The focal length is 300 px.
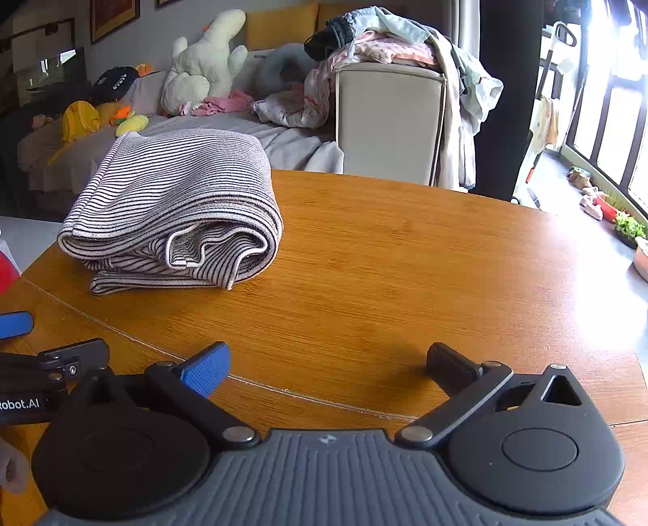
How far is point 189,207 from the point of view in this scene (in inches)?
6.59

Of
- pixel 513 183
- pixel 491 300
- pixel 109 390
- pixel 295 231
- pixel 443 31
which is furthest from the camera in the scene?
pixel 513 183

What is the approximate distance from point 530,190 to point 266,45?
5.149ft

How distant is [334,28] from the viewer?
504 millimetres

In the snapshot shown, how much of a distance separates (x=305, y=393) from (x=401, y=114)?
613 millimetres

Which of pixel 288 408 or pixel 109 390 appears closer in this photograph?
pixel 109 390

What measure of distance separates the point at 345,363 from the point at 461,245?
0.148m

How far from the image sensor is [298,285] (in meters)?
0.198

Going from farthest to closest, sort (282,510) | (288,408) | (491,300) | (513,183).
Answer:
(513,183), (491,300), (288,408), (282,510)

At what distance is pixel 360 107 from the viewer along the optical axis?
0.591 meters

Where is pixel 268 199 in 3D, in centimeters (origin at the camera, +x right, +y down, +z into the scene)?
(-3.7, -4.8, 18.7)

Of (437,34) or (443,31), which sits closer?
(437,34)

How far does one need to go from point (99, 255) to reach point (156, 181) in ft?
0.230

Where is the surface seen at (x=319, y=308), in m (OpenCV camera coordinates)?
(-0.005, 0.020, 0.183)

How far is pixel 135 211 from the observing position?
0.176 metres

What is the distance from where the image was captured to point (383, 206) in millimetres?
278

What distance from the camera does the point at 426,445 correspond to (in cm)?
5.1

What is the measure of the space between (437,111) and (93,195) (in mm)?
620

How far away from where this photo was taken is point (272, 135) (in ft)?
2.452

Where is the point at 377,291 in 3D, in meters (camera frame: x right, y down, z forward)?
(0.032, 0.011, 0.194)

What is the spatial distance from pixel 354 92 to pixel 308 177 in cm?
38.5

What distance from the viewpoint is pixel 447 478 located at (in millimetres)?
40

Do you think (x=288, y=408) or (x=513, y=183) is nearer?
(x=288, y=408)
